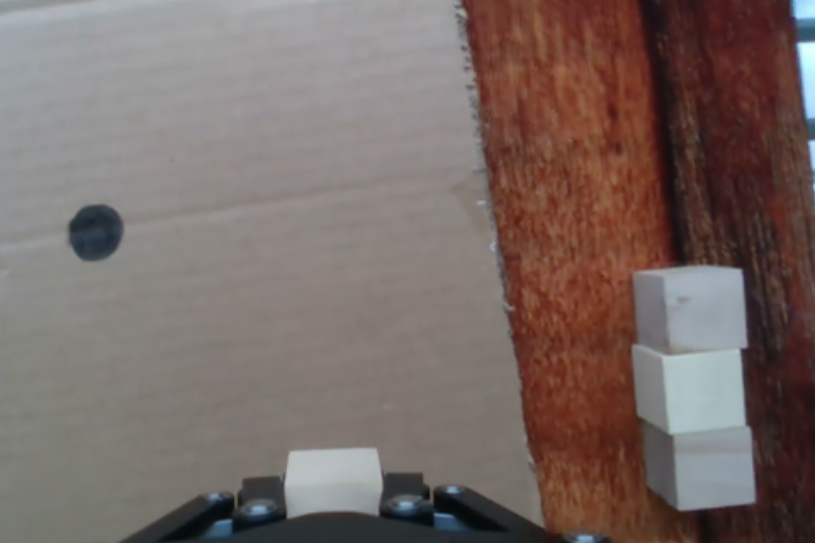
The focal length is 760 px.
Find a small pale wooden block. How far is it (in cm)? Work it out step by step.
Position in the image: (702, 475)
Edges: (698, 433), (698, 508)
Span in pixels = 508 - 433 = 75 px
Real span: about 2.9 cm
Depth = focal length * real span / span in pixels = 760 * 2.9 / 75 = 29.4 cm
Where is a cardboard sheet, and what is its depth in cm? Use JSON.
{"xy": [44, 391], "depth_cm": 30.6}
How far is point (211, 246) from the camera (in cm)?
30.3
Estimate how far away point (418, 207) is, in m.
0.306
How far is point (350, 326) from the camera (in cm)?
30.7
